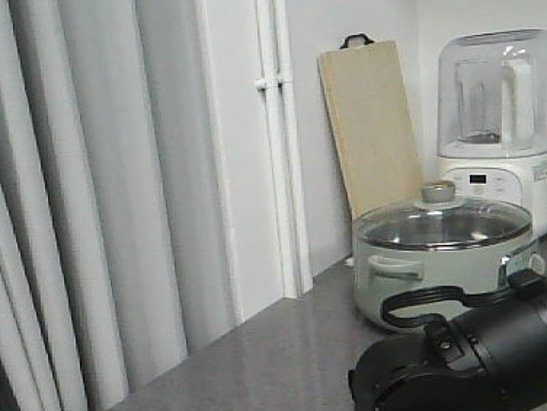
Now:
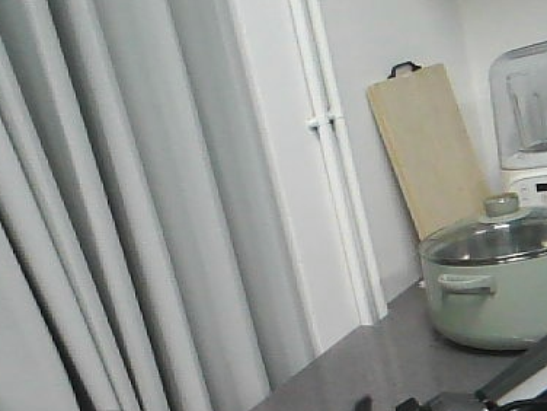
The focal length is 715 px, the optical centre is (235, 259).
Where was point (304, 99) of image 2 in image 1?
[255, 58]
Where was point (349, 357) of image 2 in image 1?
[270, 329]
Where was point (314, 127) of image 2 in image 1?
[262, 88]
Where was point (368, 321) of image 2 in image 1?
[292, 294]
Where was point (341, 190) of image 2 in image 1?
[280, 157]
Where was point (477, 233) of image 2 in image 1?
[410, 218]
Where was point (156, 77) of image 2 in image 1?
[100, 13]
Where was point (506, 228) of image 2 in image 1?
[439, 215]
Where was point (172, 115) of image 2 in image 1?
[114, 56]
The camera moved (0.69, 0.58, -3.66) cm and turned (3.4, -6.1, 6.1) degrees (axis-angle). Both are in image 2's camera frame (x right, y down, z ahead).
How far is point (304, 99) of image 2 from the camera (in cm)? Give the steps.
In image 1: (255, 58)
Lens distortion: small
Without the rotation = (255, 58) rotated by (-3.4, 6.1, -6.1) degrees = (312, 97)
Parallax in x = 312 - 304 = 8 px, too small to triangulate
Estimated depth ≈ 110.9 cm
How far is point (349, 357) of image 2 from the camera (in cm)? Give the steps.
In image 1: (270, 329)
Lens distortion: small
Without the rotation = (270, 329) rotated by (-3.4, 6.1, -6.1) degrees = (357, 365)
Parallax in x = 357 - 349 = 8 px, too small to triangulate
Estimated depth ≈ 108.1 cm
